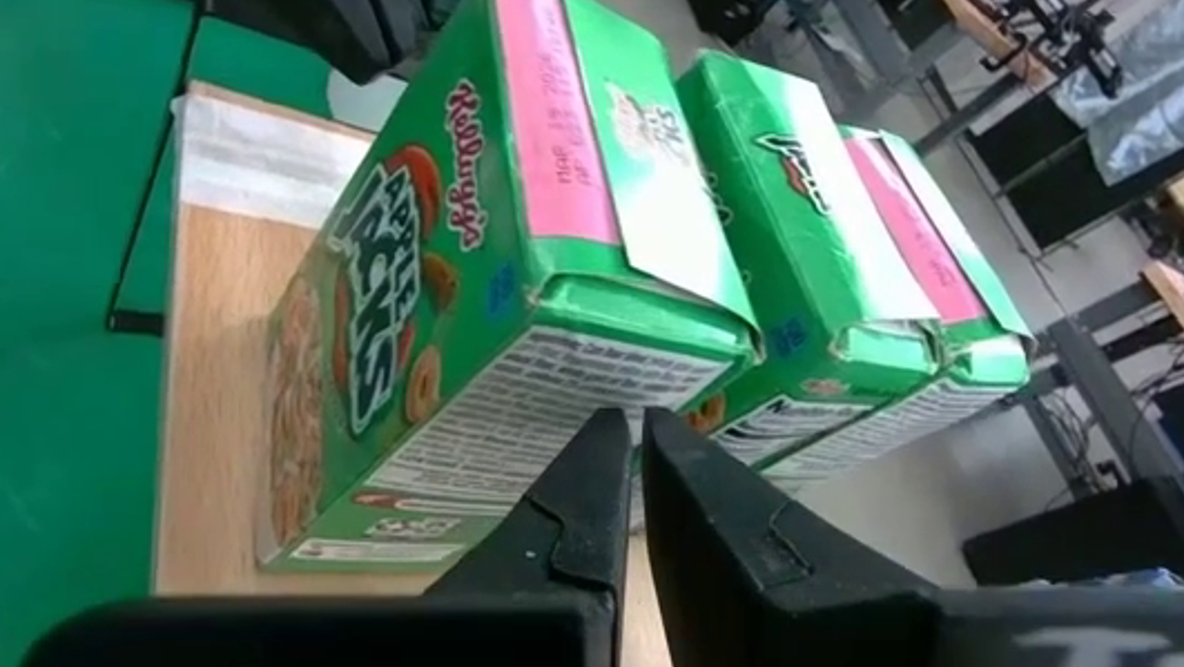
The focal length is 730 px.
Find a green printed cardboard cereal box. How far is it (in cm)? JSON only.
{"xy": [518, 295], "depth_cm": 9.4}
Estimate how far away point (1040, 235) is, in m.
3.995
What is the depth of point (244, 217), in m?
0.211
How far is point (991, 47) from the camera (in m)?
2.828
